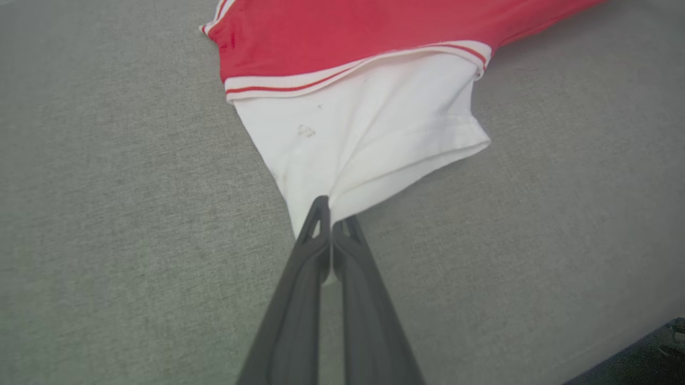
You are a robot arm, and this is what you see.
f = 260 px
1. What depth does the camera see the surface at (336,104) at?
16.7 centimetres
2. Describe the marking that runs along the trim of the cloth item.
a thin red stripe
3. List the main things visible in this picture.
red and white garment, gripper jaws, grey surface
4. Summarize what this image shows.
A dark gripper is pinching the white part of a red and white garment lying on a grey fabric-like surface.
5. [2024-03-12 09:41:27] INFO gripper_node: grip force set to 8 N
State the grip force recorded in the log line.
8 N
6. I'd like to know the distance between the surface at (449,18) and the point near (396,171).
13.5 centimetres
